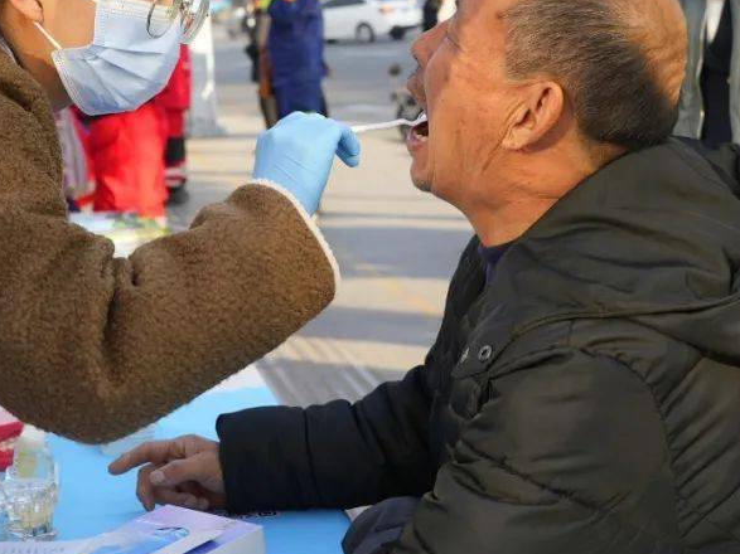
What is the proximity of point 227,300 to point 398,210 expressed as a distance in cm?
697

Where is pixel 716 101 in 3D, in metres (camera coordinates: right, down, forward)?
(0.99, -0.50, 3.66)

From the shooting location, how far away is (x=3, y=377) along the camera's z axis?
115 cm

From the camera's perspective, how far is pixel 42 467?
1.93 meters

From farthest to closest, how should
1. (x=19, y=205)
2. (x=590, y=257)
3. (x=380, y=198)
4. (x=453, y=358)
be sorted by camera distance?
(x=380, y=198)
(x=453, y=358)
(x=590, y=257)
(x=19, y=205)

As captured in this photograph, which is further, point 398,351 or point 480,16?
point 398,351

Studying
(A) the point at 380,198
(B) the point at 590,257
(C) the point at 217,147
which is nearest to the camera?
(B) the point at 590,257

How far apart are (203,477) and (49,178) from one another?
768 mm

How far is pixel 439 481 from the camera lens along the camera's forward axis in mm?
1382

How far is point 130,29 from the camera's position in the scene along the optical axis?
156cm

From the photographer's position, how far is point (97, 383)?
3.72 ft

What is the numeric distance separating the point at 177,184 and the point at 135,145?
2759 mm

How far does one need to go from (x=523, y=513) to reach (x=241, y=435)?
2.20ft

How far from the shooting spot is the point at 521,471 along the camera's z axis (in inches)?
51.7

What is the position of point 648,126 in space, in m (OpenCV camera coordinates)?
(0.34, -0.19, 1.58)

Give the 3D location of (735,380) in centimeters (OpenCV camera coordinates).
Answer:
(40, 11, 141)

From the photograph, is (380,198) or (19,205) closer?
(19,205)

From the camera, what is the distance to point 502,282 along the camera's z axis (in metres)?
1.47

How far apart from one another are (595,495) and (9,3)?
0.88 m

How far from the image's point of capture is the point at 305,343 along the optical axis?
17.7 ft

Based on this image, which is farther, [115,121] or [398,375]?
[115,121]

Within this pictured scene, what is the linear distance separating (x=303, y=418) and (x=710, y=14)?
2.22 m

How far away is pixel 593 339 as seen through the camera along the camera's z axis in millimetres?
1348
